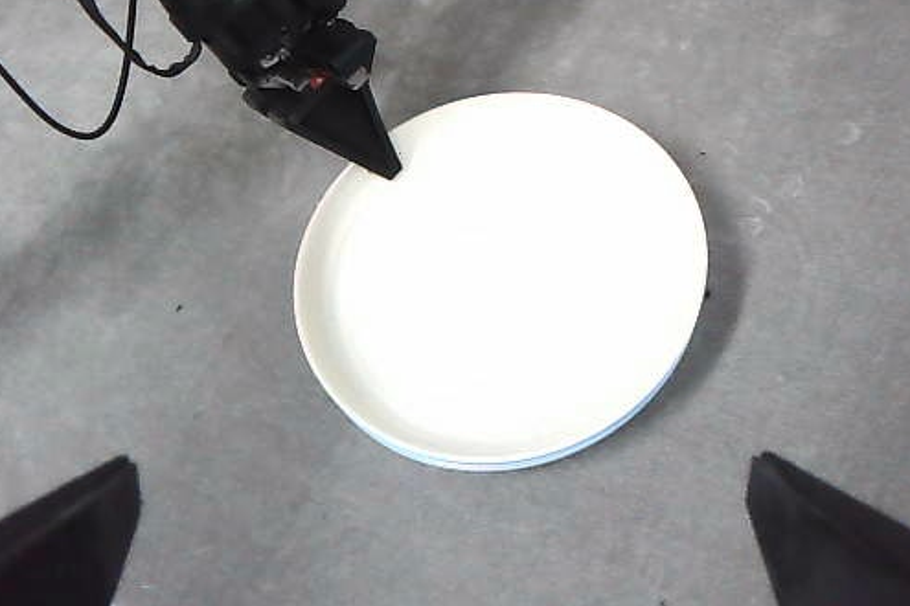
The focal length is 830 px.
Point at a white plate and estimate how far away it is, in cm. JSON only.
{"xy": [499, 298], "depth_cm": 43.2}
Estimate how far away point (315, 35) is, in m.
0.414
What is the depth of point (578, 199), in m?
0.447
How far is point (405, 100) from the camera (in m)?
0.527
